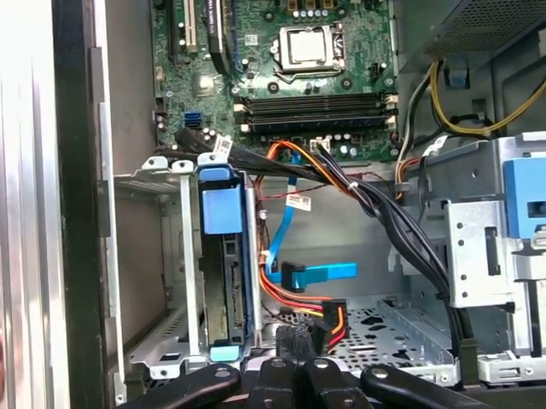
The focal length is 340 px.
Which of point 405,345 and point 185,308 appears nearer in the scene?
point 405,345

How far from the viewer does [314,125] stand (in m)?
0.324

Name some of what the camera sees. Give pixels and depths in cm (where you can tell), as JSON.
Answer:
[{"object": "flat blue cable", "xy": [320, 273]}, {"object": "disk", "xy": [228, 282], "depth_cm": 20.3}]

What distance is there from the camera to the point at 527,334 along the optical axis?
0.642 feet

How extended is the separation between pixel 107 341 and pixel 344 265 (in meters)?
0.138

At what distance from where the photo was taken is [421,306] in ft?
1.050

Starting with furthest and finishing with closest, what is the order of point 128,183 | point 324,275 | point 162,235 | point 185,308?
1. point 162,235
2. point 185,308
3. point 128,183
4. point 324,275

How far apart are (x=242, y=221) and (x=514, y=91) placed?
12.04 inches

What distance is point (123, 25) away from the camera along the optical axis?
0.914 feet

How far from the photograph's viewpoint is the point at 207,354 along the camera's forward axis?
200 mm

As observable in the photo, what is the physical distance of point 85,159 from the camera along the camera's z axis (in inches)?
7.20

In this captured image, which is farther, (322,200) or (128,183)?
(322,200)

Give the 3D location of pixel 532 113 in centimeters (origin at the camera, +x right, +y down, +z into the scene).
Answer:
(23.3, -8.5, 29.9)

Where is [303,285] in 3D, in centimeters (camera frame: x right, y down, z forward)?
(1.5, 3.7, 16.3)

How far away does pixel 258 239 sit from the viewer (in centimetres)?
27.3

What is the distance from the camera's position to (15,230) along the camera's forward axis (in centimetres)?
35.7

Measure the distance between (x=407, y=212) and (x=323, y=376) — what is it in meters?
0.195

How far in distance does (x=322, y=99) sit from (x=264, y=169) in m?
0.110
